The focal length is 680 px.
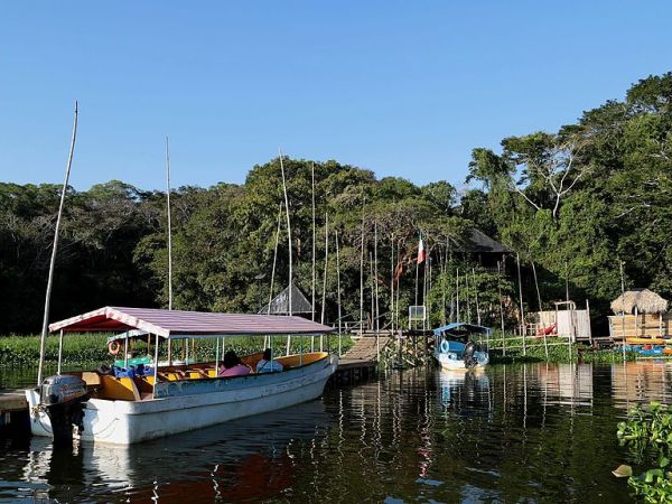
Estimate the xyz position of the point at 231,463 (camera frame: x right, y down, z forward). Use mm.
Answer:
(-1828, 3682, 11844)

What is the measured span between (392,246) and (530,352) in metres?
9.06

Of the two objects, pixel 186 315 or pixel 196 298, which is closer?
pixel 186 315

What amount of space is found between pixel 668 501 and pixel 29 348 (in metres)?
30.0

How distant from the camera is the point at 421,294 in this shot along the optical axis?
40.3m

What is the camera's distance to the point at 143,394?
14.3 meters

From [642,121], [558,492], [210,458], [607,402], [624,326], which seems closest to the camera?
[558,492]

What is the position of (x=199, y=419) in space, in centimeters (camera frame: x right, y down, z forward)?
(-298, 366, 1482)

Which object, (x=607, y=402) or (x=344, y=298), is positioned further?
(x=344, y=298)

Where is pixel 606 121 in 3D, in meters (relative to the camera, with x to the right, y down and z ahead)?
(19.81, -9.57, 50.71)

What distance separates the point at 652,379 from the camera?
25.4 m

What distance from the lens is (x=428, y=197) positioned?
1936 inches

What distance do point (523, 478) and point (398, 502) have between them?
7.87ft

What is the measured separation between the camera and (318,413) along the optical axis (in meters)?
18.2

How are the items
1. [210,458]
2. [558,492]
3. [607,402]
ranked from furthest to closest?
[607,402]
[210,458]
[558,492]

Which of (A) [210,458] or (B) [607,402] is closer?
(A) [210,458]

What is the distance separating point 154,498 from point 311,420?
7774 mm

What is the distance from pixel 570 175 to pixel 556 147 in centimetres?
225

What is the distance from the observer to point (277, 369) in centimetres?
1916

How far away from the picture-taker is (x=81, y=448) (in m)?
12.8

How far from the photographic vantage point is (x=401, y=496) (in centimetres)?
964

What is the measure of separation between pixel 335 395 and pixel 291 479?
39.3ft

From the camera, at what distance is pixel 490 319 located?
133 feet
